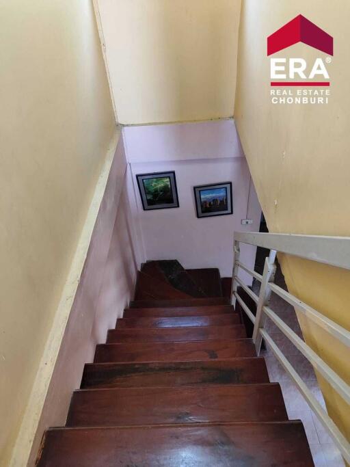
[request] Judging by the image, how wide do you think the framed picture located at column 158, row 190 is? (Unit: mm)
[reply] Roughly 482mm.
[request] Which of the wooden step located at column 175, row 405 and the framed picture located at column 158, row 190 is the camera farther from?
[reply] The framed picture is further away.
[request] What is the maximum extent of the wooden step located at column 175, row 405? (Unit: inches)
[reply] Estimated 37.6in.
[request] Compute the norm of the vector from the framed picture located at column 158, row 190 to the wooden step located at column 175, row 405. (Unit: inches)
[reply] I'd say 104.7in.
